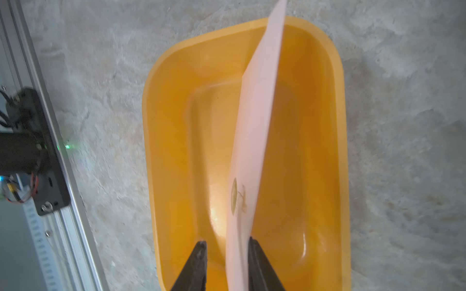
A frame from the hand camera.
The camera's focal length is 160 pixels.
Lateral offset direction of the yellow storage box at pixel x=174, y=126 relative to the TCP: left or right?
left
What is the depth gap between the gripper fingertips and the yellow storage box at pixel x=174, y=126, along the approach direction only, in cm? No need to be exact. Digits only.
13
